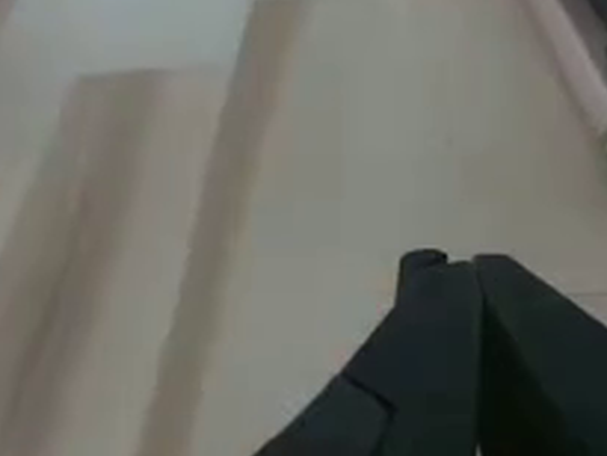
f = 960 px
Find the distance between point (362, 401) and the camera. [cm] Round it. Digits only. 7
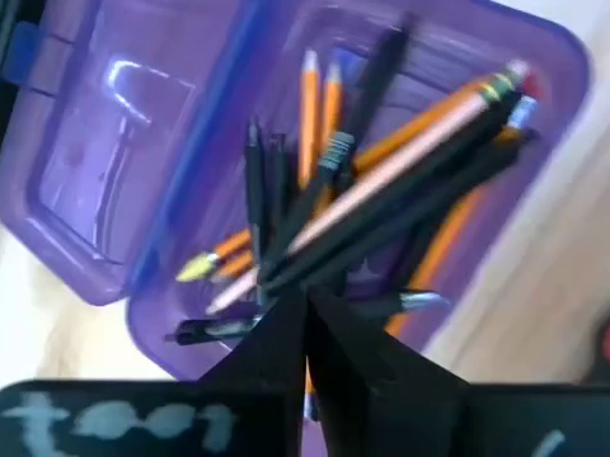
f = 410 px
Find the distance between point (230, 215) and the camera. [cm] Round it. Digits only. 24
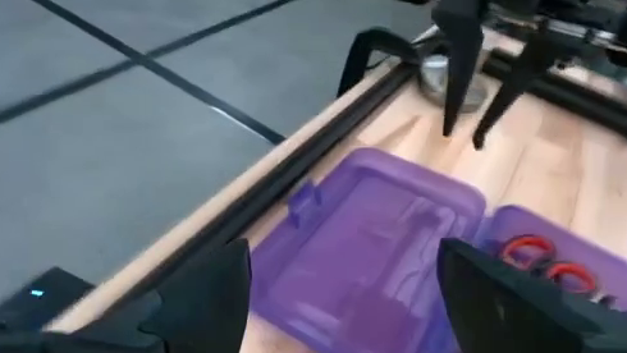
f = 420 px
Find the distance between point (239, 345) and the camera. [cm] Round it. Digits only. 9
